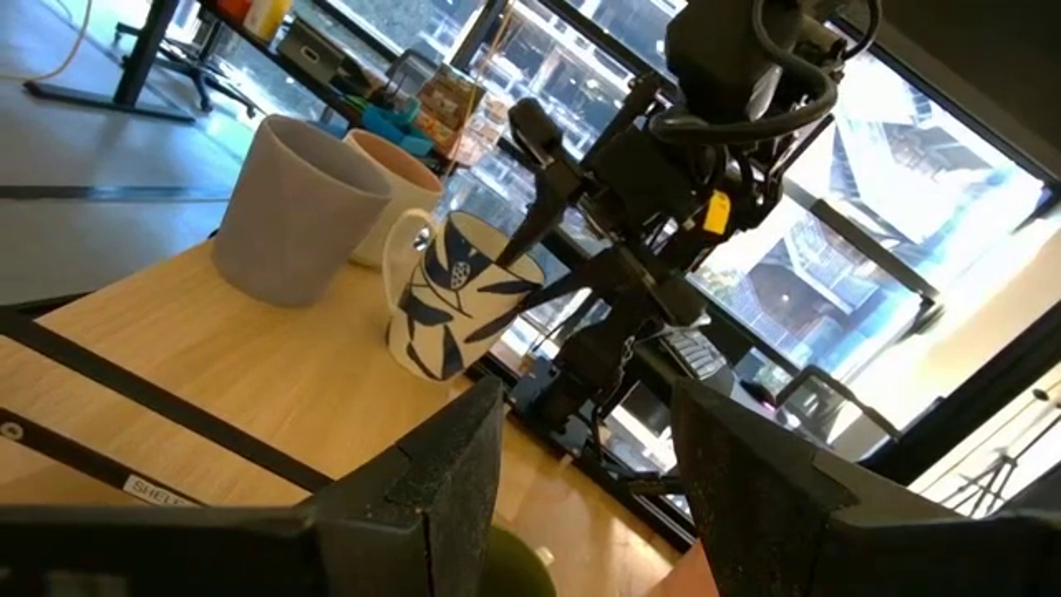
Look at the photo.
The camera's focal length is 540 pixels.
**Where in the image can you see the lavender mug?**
column 310, row 209

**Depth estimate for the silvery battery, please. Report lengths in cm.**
silvery battery not found

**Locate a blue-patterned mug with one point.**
column 451, row 312

